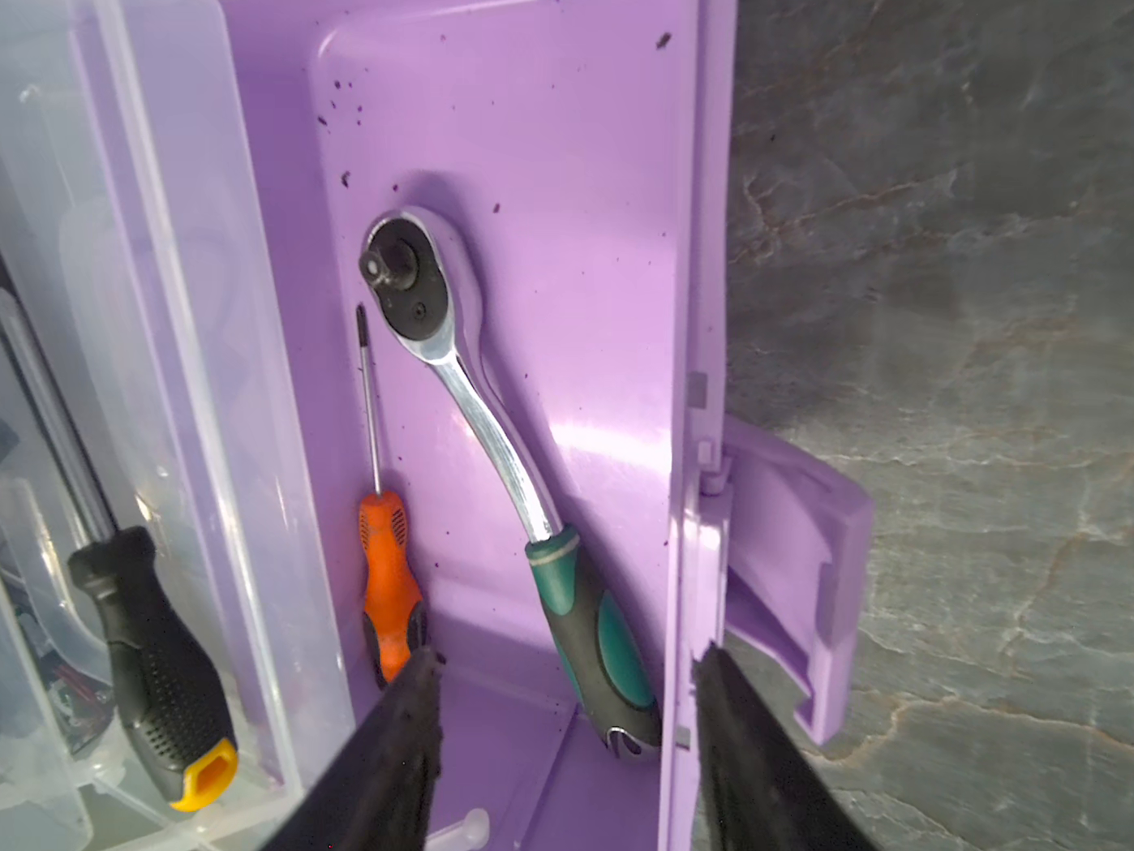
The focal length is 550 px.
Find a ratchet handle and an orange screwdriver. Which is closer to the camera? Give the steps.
Ratchet handle: at (599, 657), depth ≈ 18.5 cm
Orange screwdriver: at (394, 603), depth ≈ 21.0 cm
Depths: 18.5 < 21.0
Closer to the camera: ratchet handle
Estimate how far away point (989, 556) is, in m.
0.160
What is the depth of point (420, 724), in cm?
8.6
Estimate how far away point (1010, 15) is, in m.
0.125
